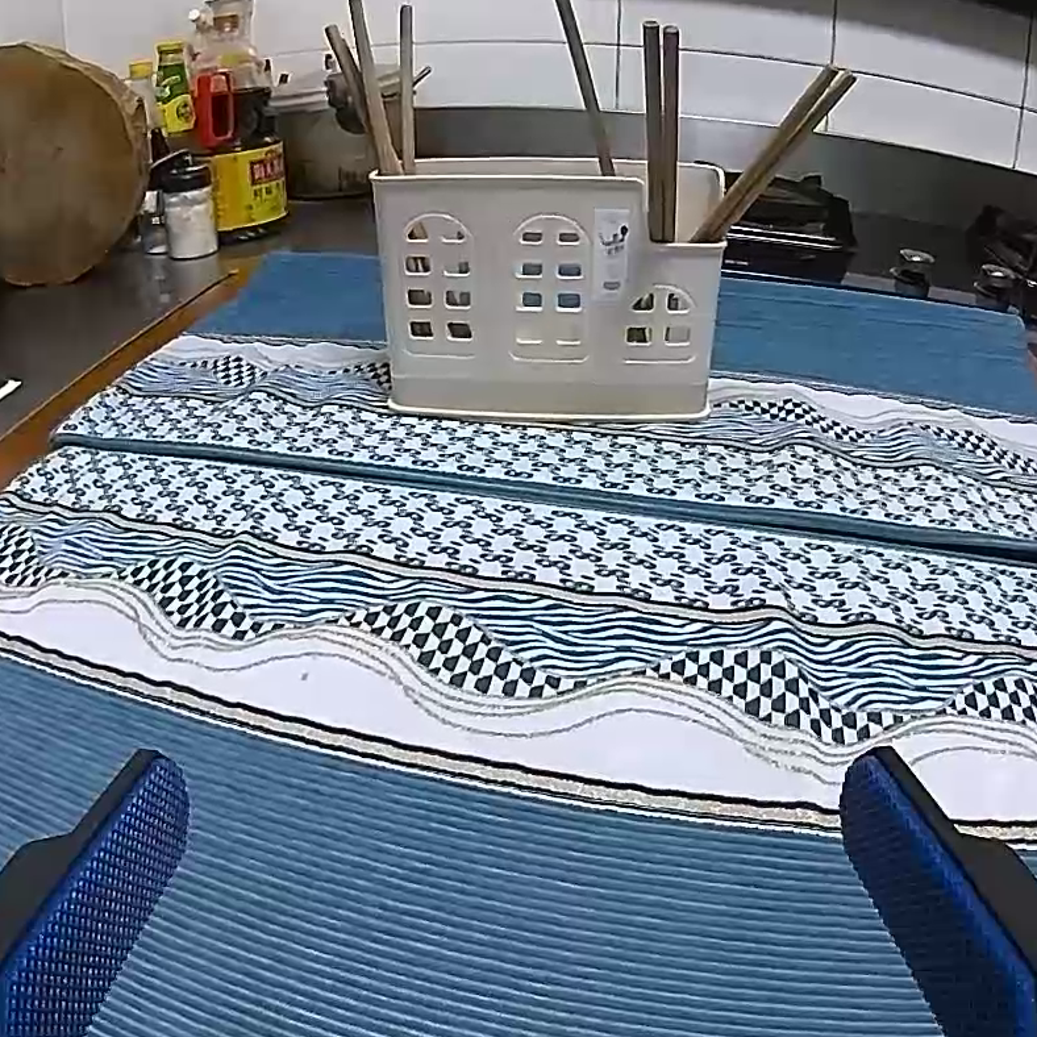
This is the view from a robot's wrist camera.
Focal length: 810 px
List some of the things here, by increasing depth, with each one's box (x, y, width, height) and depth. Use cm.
- wooden chopstick: [695, 68, 163, 175], 38.8 cm
- white plastic basket: [372, 158, 352, 262], 42.5 cm
- yellow bottle: [154, 39, 41, 107], 90.4 cm

